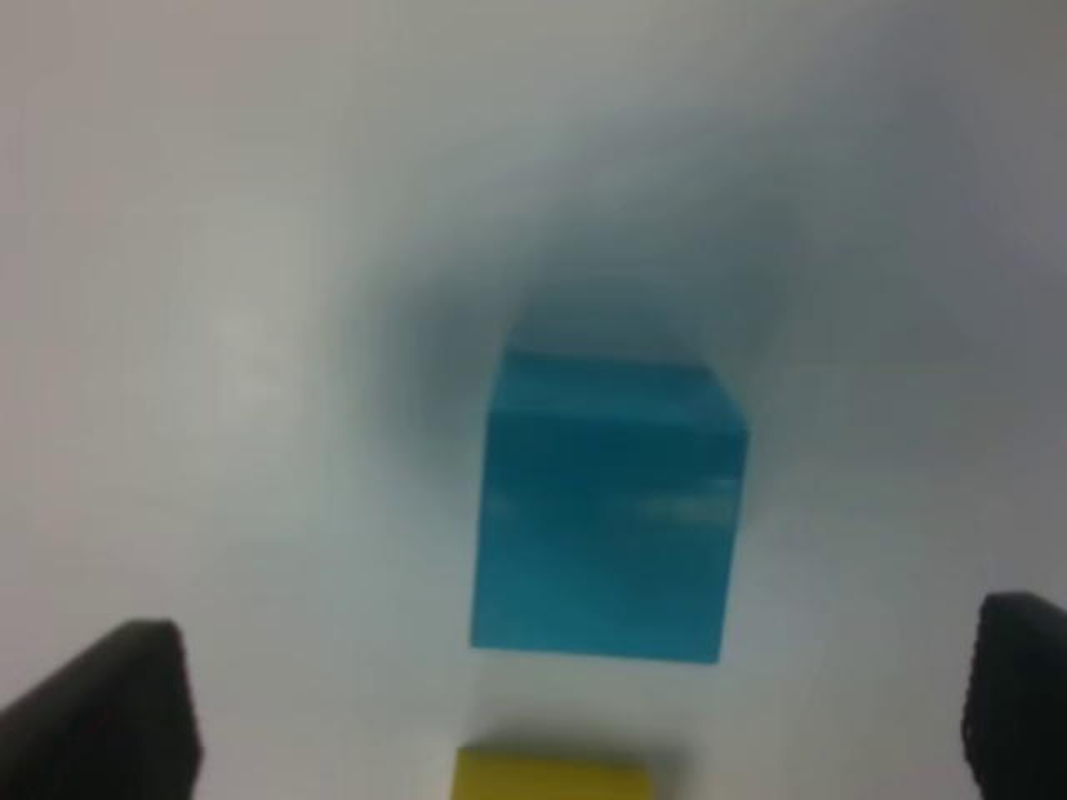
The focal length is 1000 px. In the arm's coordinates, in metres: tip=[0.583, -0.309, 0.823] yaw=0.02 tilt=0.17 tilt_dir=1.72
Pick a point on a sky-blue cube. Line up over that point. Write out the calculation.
Sky-blue cube: at (611, 507)
Spot straight below the gripper: (565, 553)
Offset right in the picture ≈ 0.006 m
Offset up in the picture ≈ 0.007 m
Picture right, in the arm's axes = (cos(yaw), sin(yaw)) = (cos(0.02), sin(0.02)) = (1.000, 0.020)
Picture up, in the arm's axes = (-sin(yaw), cos(yaw)) = (-0.020, 1.000)
Move = offset right × picture right + offset up × picture up = 0.006 × (1.000, 0.020) + 0.007 × (-0.020, 1.000) = (0.006, 0.007) m
Target = tip + move = (0.583, -0.309) + (0.006, 0.007) = (0.589, -0.302) m
Length of the move = √(0.006² + 0.007²) = 0.009 m
Already lined up (within 0.02 m)? 0.009 < 0.02, so yes
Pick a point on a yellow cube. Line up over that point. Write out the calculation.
Yellow cube: at (554, 777)
Spot straight below the gripper: (565, 553)
Offset right in the picture ≈ -0.002 m
Offset up in the picture ≈ -0.063 m
Picture right, in the arm's axes = (cos(yaw), sin(yaw)) = (cos(0.02), sin(0.02)) = (1.000, 0.020)
Picture up, in the arm's axes = (-sin(yaw), cos(yaw)) = (-0.020, 1.000)
Move = offset right × picture right + offset up × picture up = -0.002 × (1.000, 0.020) + (-0.063) × (-0.020, 1.000) = (-0.001, -0.063) m
Target = tip + move = (0.583, -0.309) + (-0.001, -0.063) = (0.582, -0.372) m
Length of the move = √((-0.001)² + (-0.063)²) = 0.063 m
Already lined up (within 0.02 m)? 0.063 ≥ 0.02, so no
